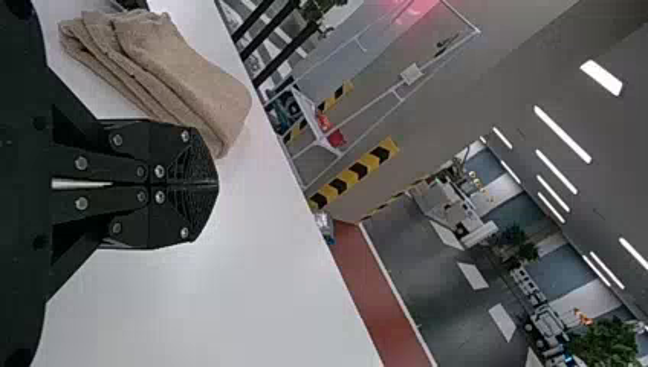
For this image, determine the depth of the towel at (x=179, y=69). Report lengths in feet. 1.4
For this image, determine the depth of point (x=425, y=130). Report lengths in feet. 7.3
For this image, determine the depth of point (x=521, y=213). Report lengths in feet. 41.0
For this image, determine the depth of point (x=300, y=113). Report lengths in feet. 9.0
For this image, determine the depth of point (x=421, y=121). Report lengths in feet. 7.1
For this image, determine the depth of point (x=407, y=294). Report lengths in feet. 10.5
Where along the depth axis is point (x=384, y=170), counting from the camera, in feet? 8.0
Give me the depth of point (x=469, y=132). Report lengths in feet. 8.2
